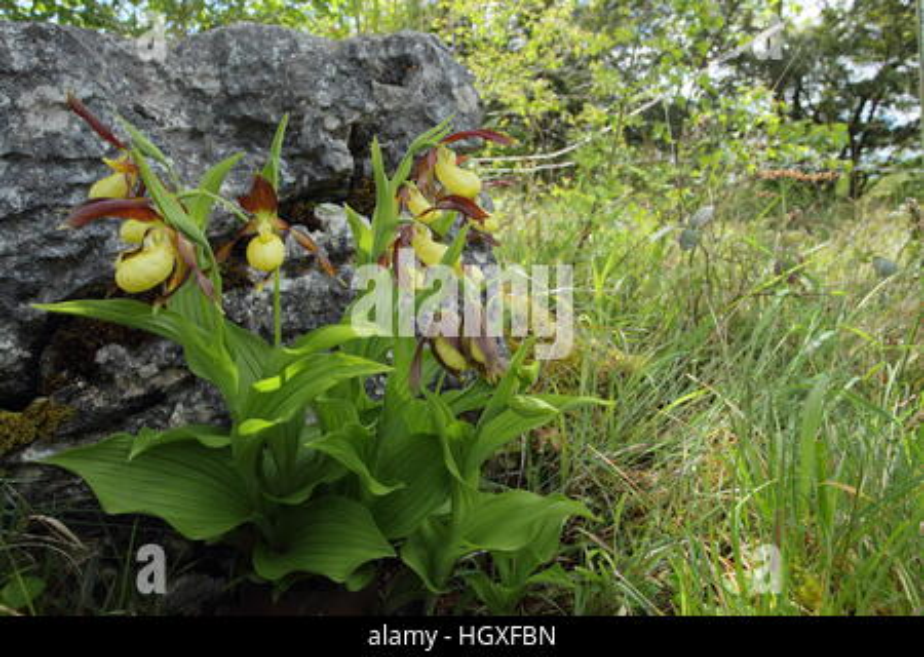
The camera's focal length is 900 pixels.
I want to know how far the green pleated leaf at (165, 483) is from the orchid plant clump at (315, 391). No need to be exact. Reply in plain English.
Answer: Looks like 13 centimeters.
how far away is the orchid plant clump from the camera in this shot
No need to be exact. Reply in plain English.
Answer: Roughly 58 centimeters.
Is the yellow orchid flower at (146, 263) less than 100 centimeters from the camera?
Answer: Yes.
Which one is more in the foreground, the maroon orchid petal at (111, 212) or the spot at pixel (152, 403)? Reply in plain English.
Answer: That would be the maroon orchid petal at (111, 212).
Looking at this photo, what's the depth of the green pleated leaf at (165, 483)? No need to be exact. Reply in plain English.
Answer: Approximately 61 centimeters.
